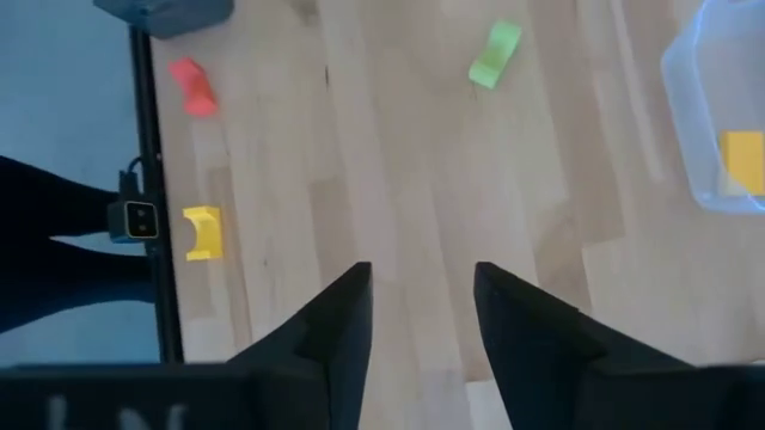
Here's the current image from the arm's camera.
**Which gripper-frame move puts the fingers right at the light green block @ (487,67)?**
The displacement from the fingertips to the light green block @ (487,67) in the end-effector frame is 10.6 centimeters right, 5.8 centimeters up and 36.0 centimeters forward.

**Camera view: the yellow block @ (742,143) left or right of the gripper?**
With respect to the fingers, the yellow block @ (742,143) is located on the right.

